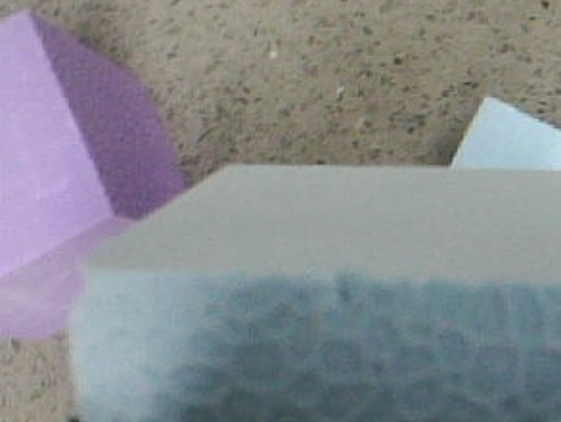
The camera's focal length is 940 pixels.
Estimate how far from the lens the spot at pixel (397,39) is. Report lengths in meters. Approx. 0.278 meters
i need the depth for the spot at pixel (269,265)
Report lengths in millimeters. Approx. 80 millimeters
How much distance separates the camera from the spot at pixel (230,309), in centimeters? Approx. 7.9 centimeters
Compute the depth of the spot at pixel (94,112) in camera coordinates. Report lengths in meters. Approx. 0.251 meters
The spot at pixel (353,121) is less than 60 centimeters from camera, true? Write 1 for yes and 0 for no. 1
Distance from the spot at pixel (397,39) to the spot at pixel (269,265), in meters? Approx. 0.208 meters
